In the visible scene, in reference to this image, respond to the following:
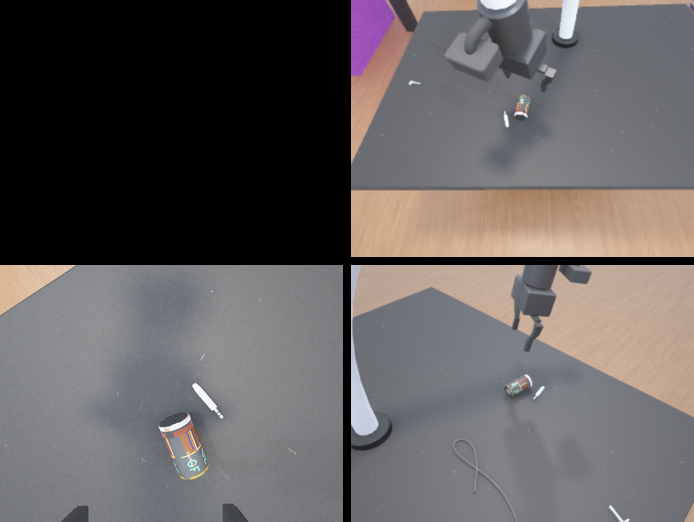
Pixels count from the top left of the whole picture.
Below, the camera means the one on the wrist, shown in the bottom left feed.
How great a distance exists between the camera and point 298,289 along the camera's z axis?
0.781 feet

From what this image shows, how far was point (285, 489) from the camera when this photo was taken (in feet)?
0.953

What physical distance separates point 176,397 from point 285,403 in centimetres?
11.4

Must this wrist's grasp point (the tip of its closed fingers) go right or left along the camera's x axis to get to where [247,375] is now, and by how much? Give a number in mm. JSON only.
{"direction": "right", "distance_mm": 87}

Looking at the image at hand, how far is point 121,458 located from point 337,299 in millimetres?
272

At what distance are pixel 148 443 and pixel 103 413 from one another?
59 mm

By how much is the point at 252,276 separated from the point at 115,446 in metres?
0.222

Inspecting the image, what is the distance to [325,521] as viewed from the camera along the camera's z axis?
300 millimetres

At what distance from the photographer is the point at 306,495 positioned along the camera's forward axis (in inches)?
11.50

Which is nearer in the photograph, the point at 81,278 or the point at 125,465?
the point at 81,278

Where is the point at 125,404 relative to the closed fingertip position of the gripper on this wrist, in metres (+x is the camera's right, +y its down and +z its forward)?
(-0.040, -0.058, 0.124)

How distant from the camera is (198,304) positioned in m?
0.243

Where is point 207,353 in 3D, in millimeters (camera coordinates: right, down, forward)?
(36, -40, 254)

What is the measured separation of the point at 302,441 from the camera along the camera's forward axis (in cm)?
27.6

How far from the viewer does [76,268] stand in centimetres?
23.6

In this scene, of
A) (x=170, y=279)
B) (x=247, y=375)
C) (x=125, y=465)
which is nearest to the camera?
(x=170, y=279)

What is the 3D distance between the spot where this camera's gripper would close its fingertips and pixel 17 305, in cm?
23.2

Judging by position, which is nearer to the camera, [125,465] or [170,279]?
[170,279]

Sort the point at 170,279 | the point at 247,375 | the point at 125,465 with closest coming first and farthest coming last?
the point at 170,279
the point at 247,375
the point at 125,465

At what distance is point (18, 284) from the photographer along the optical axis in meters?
0.862

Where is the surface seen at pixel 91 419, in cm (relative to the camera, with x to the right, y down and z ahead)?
(-8.6, 2.7, 27.3)

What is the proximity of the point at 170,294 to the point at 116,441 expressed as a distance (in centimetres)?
16.3

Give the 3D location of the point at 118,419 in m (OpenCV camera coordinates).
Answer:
(-0.057, 0.028, 0.272)

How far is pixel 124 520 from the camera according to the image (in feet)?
0.996

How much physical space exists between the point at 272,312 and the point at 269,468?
168 mm

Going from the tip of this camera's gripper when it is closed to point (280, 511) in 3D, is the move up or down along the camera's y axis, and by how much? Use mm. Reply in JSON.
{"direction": "down", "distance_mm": 70}
